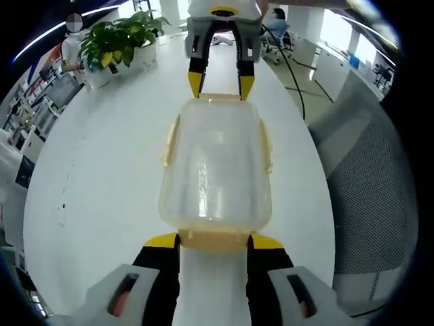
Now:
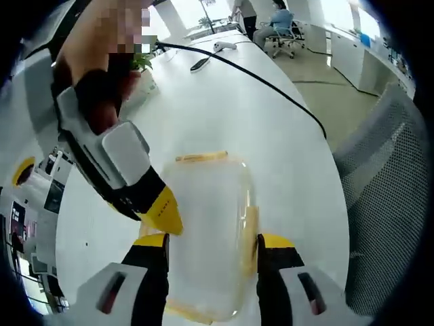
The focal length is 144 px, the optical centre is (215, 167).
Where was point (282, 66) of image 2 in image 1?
hidden
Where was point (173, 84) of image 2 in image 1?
[174, 62]
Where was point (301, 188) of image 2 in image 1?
[287, 142]
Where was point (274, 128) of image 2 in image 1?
[265, 103]
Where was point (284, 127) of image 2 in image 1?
[272, 104]
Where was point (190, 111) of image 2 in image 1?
hidden
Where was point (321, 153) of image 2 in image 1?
[300, 124]
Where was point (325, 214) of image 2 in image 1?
[307, 162]
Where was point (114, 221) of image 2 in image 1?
[106, 170]
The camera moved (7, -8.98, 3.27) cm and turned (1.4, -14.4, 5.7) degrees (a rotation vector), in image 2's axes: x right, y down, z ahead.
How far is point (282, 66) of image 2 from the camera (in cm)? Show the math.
Same point in image 1: hidden, so can't triangulate
Estimated depth ≈ 169.7 cm
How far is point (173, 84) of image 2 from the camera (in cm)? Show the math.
Same point in image 1: (174, 62)
Lens distortion: too large to triangulate
Estimated depth ≈ 48.0 cm
